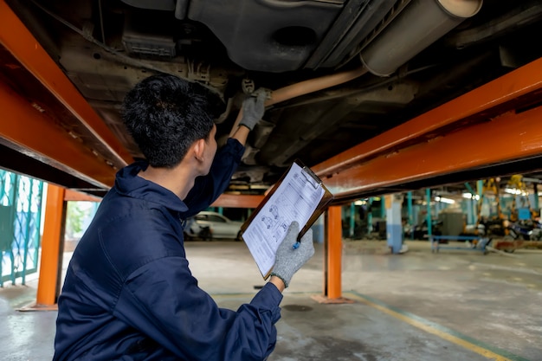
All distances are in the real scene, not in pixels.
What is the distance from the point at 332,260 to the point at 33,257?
13.6ft

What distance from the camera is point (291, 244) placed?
1.15 metres

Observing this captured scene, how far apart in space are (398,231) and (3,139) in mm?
9606

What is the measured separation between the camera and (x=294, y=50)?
167cm

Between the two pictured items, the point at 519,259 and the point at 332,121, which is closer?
the point at 332,121

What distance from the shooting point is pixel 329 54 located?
66.8 inches

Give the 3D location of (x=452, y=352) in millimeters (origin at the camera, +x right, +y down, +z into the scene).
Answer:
(1176, 1117, 2414)

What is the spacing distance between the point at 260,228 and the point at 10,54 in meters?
0.95

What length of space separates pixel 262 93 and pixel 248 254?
6853 millimetres

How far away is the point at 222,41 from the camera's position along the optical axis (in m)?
1.57

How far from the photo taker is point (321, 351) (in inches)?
95.0

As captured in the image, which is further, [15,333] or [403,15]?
[15,333]

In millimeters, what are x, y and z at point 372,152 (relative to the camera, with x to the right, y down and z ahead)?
(572, -156, 2092)

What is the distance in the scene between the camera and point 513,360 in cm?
230

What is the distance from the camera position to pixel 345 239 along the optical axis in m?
13.7

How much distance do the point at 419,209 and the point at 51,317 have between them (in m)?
19.8

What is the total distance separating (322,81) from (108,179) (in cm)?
174

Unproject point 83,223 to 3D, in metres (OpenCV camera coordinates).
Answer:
(-5.10, 1.18, 10.12)

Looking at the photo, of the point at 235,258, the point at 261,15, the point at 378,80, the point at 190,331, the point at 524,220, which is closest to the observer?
the point at 190,331

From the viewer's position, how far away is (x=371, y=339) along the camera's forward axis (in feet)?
8.69

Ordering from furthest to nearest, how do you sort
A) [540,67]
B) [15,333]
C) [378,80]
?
1. [15,333]
2. [378,80]
3. [540,67]

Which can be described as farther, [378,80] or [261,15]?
[378,80]

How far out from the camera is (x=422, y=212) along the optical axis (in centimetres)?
1919
